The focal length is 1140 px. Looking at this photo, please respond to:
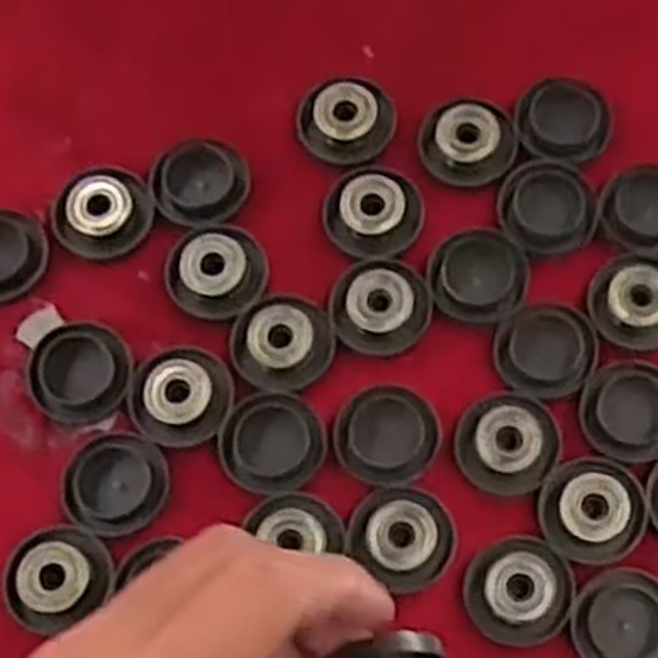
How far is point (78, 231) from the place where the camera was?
0.397 meters

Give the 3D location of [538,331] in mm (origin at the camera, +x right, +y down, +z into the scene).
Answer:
(68, 1, 368)

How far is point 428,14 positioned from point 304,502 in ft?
0.607

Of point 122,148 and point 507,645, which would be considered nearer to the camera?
point 507,645

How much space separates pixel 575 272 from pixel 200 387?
0.128 m

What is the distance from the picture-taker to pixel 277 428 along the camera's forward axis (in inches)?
14.46

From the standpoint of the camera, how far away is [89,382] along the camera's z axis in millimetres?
380

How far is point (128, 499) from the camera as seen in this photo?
14.31 inches

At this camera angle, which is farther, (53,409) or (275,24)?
(275,24)

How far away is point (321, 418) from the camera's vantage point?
1.205 feet

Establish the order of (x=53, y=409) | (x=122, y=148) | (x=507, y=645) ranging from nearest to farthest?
(x=507, y=645)
(x=53, y=409)
(x=122, y=148)

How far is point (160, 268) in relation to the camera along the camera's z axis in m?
0.398

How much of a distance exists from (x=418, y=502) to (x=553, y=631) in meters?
0.057

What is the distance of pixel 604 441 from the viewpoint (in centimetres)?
35.4

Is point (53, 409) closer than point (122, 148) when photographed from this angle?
Yes

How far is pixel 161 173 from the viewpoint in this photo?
1.320ft

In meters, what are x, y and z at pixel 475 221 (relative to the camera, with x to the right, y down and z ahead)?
(0.050, -0.036, 0.391)

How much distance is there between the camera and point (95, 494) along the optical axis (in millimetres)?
369

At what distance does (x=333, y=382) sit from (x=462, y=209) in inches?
2.97

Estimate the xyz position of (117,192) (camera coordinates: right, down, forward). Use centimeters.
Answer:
(-6.9, -4.5, 39.9)

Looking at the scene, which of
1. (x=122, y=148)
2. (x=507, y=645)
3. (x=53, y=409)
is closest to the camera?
(x=507, y=645)

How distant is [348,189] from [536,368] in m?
0.086

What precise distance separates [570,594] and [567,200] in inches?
5.25
